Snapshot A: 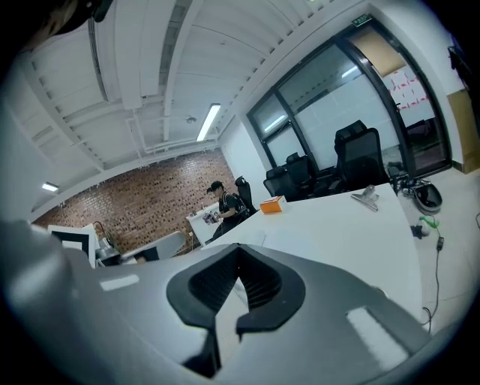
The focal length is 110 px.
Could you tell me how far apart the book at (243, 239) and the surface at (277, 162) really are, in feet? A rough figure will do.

About 8 feet.

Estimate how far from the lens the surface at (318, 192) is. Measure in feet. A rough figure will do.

About 5 feet.

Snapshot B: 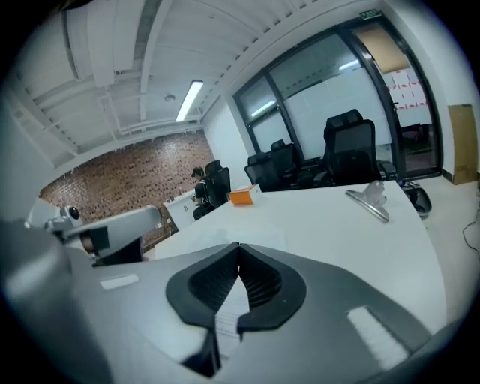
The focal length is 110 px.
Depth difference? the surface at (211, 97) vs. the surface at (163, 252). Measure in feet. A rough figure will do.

About 6 feet.

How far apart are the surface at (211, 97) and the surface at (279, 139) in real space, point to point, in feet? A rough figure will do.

About 6 feet.

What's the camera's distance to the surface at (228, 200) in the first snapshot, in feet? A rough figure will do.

About 6 feet.

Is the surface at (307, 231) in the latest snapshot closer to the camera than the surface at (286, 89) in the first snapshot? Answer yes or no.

Yes.

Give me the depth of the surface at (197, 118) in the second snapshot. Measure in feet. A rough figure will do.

About 9 feet.

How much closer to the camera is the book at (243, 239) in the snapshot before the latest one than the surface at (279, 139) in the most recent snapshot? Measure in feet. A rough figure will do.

5 feet.

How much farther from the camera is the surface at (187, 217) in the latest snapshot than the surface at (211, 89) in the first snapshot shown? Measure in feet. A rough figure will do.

2 feet.

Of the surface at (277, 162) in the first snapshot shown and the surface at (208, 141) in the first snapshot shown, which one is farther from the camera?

The surface at (208, 141) in the first snapshot shown.

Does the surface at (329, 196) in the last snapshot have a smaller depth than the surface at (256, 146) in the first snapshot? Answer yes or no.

Yes.

